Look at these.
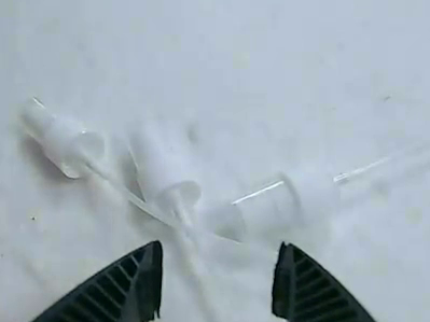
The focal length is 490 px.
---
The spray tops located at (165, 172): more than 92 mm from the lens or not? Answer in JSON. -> {"estimate": true}
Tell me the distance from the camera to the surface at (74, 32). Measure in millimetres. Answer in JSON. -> {"estimate_mm": 263}
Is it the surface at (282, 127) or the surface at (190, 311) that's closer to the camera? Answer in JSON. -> {"estimate": "surface at (190, 311)"}
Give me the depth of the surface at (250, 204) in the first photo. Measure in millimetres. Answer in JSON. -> {"estimate_mm": 211}
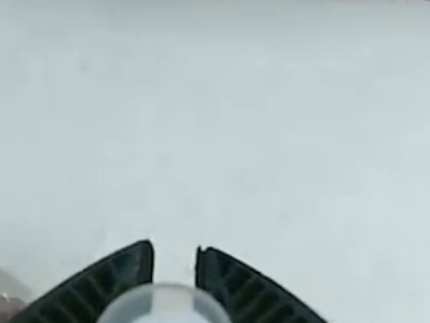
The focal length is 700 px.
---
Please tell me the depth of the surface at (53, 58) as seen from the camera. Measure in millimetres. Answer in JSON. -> {"estimate_mm": 359}
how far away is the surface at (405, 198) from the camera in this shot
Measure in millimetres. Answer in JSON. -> {"estimate_mm": 290}
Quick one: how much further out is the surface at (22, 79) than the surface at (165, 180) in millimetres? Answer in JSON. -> {"estimate_mm": 47}
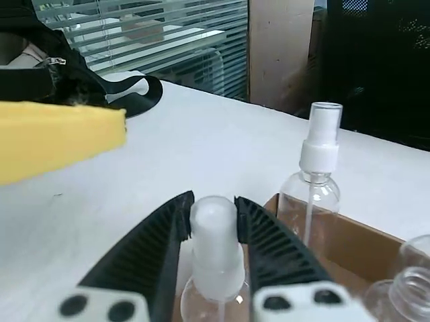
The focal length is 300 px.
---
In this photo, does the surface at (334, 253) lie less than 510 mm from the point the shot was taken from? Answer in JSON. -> {"estimate": true}
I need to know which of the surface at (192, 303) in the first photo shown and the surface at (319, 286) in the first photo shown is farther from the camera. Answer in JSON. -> {"estimate": "surface at (192, 303) in the first photo shown"}
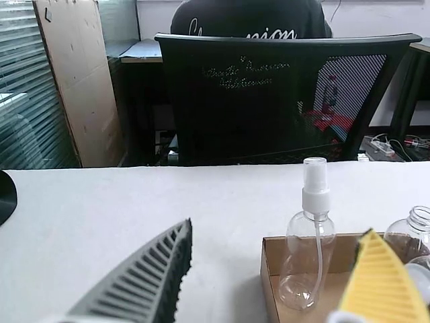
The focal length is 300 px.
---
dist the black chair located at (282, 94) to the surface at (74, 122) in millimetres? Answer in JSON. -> {"estimate_mm": 708}
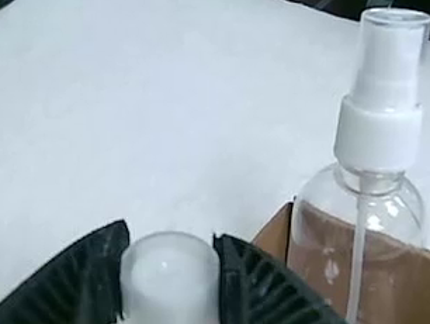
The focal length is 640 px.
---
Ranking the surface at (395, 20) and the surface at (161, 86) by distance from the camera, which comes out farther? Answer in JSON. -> {"estimate": "surface at (161, 86)"}
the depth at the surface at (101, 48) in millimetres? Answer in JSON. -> {"estimate_mm": 441}
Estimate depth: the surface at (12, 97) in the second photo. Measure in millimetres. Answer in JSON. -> {"estimate_mm": 342}
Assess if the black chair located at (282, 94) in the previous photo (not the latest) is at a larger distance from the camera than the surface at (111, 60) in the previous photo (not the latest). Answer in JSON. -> {"estimate": false}
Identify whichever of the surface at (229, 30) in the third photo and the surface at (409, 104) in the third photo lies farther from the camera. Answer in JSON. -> {"estimate": "surface at (229, 30) in the third photo"}
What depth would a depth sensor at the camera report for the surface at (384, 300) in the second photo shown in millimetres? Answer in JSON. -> {"estimate_mm": 261}
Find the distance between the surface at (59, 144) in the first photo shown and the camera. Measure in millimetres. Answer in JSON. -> {"estimate_mm": 217}
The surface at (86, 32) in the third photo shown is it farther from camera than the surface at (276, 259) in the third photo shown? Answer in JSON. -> {"estimate": true}
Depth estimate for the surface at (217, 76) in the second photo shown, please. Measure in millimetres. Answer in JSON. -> {"estimate_mm": 344}
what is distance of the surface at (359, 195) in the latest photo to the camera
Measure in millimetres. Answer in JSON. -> {"estimate_mm": 186}
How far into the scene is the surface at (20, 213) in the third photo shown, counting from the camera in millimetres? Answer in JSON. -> {"estimate_mm": 349}
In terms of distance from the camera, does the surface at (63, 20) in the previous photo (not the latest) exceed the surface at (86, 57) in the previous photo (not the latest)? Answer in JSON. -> {"estimate": false}
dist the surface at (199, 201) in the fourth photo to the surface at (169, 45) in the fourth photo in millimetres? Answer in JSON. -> {"estimate_mm": 328}
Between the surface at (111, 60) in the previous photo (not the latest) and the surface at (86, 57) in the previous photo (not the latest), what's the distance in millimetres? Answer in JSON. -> {"estimate_mm": 271}
